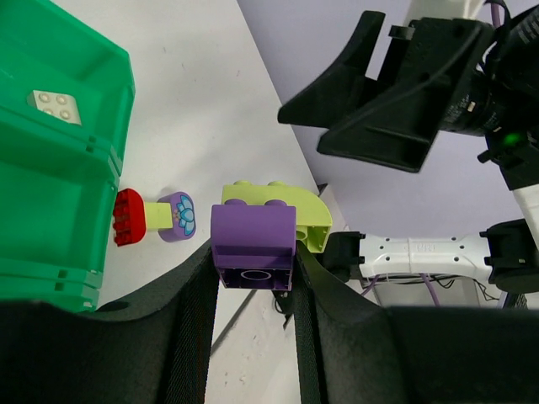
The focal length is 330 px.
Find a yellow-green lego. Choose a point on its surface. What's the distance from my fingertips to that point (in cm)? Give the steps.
Where the fingertips would meet: at (255, 243), depth ≈ 14.9 cm
Yellow-green lego: at (157, 215), depth ≈ 39.5 cm
Ahead = object depth − fingertip depth = 39.5 − 14.9 = 24.6 cm
Right of the fingertips ≈ -12.7 cm
Down from the fingertips ≈ -0.5 cm
Straight-line distance = √(ahead² + right² + down²) = √(24.6² + (-12.7)² + (-0.5)²) = 27.7 cm
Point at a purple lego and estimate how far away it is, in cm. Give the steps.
Pixel: (253, 237)
Edge pixels: (212, 243), (295, 245)
Size in the image = √((295 − 212)² + (245 − 243)²) = 83 px
True size ≈ 3.1 cm
Depth = focal length × true size / size in the image = 330 × 3.1 / 83 = 12.3 cm
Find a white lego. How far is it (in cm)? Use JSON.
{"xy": [61, 105], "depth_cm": 33.4}
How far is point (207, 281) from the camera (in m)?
0.113
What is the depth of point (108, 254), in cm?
36.9
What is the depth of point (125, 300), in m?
0.079
